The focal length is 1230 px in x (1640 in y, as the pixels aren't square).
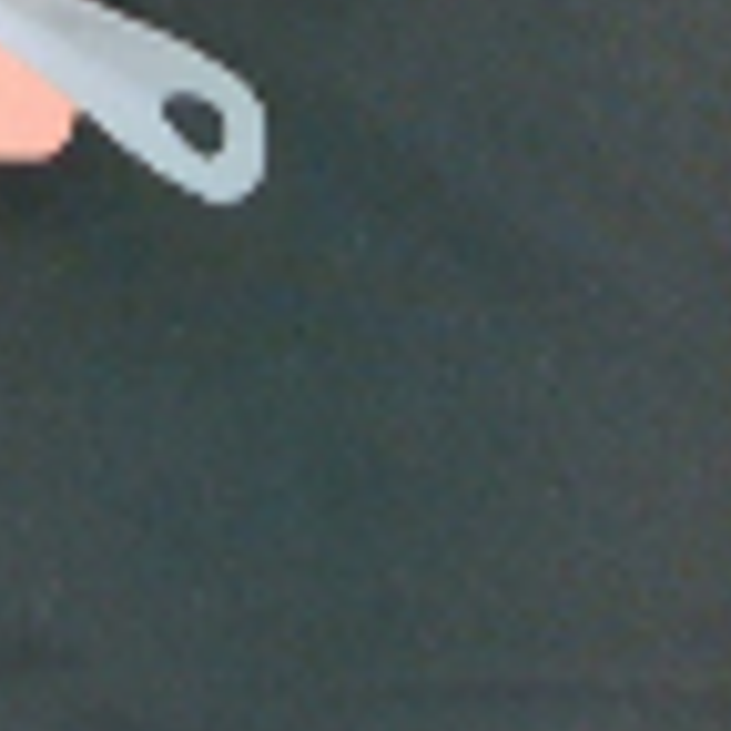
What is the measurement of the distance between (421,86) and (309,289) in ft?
0.16

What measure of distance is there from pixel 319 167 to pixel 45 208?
0.07 m

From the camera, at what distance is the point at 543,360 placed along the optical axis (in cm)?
34.0

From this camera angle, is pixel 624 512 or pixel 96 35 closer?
pixel 96 35

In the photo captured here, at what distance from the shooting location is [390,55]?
12.31 inches

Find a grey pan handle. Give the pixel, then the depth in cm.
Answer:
(76, 55), 22.6 cm

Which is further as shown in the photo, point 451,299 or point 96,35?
point 451,299

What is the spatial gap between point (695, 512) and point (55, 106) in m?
0.20

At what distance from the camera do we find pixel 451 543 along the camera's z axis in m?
0.35

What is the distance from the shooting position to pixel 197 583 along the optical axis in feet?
1.15

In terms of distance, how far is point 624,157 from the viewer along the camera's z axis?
1.070ft

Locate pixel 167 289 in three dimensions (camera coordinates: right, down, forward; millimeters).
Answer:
(-52, -15, 325)

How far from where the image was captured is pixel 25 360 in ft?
1.07

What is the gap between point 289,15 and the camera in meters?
0.31

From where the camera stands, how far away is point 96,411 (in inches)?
13.07

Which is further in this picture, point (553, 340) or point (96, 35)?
point (553, 340)

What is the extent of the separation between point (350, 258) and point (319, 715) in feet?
0.35

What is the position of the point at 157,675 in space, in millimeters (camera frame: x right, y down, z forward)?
(-61, 68, 356)
